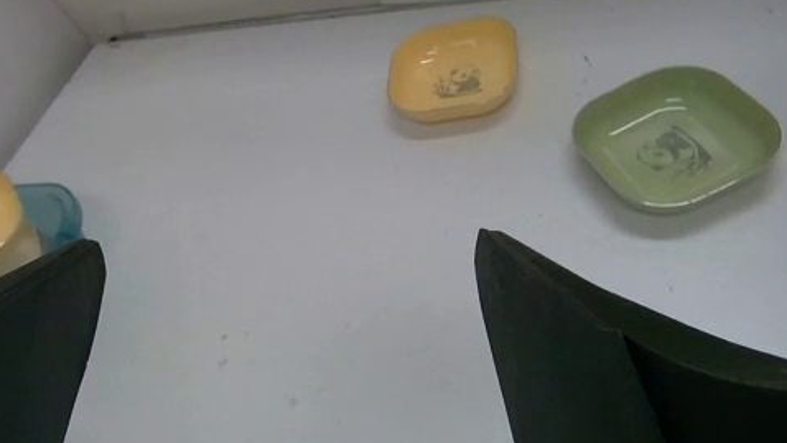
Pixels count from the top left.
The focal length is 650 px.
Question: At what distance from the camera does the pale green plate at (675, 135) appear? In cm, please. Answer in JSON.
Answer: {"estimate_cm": 58.3}

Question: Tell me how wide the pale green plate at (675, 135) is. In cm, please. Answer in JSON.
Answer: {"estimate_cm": 14.0}

